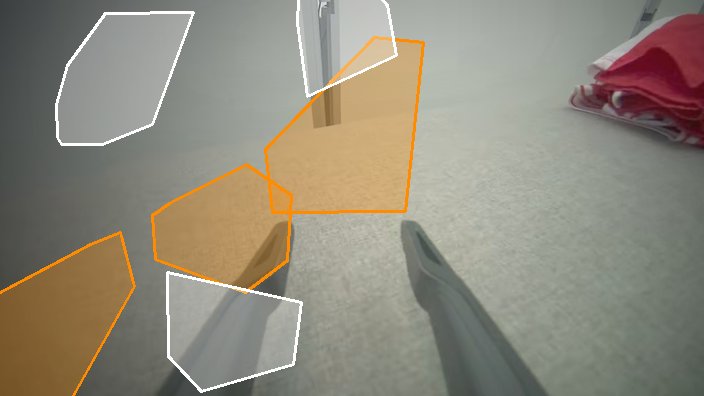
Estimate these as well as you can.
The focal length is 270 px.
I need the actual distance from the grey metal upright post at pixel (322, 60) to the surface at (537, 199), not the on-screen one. Around 52.8cm
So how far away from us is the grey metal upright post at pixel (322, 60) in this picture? Around 55.9cm
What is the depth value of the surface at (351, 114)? Around 64.3cm
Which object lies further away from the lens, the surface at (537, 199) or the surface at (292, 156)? The surface at (292, 156)
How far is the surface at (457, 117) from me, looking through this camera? Around 31.0cm
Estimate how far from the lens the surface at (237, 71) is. Around 50.1cm
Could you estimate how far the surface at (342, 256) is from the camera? Around 13.2cm
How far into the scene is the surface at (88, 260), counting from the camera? Around 13.3cm
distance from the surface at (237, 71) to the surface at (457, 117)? Around 41.7cm
